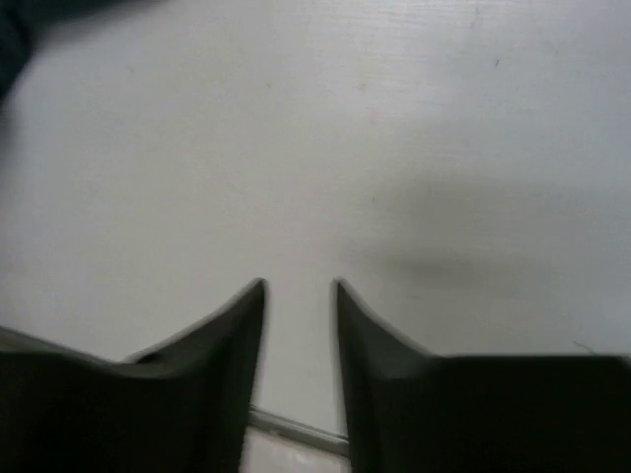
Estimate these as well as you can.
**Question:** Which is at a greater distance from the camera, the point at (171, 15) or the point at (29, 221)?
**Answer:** The point at (29, 221)

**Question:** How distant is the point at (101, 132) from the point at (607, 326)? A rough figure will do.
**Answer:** 402 millimetres

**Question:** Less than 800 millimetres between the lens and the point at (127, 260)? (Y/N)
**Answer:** Y

